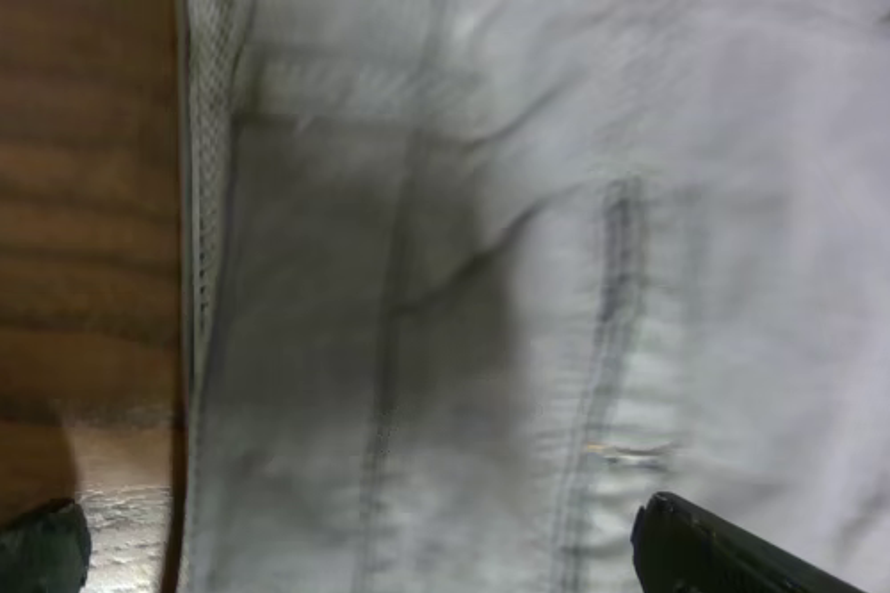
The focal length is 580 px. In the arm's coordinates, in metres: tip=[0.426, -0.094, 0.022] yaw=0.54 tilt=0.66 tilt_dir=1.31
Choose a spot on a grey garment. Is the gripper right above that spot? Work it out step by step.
Grey garment: pixel (559, 219)
Where the gripper would land: (281, 473)
Offset right in the image ≈ 0.081 m
Offset up in the image ≈ 0.062 m
Image right, in the arm's axes = (cos(yaw), sin(yaw)) = (cos(0.54), sin(0.54)) = (0.858, 0.514)
Image up, in the arm's axes = (-sin(yaw), cos(yaw)) = (-0.514, 0.858)
Move = offset right × image right + offset up × image up = 0.081 × (0.858, 0.514) + 0.062 × (-0.514, 0.858) = (0.038, 0.095) m
New position = tip + move = (0.426, -0.094) + (0.038, 0.095) = (0.464, 0.001) m
Distance to move = √(0.038² + 0.095²) = 0.102 m
Lined up (within 0.02 m)? 0.102 ≥ 0.02, so no
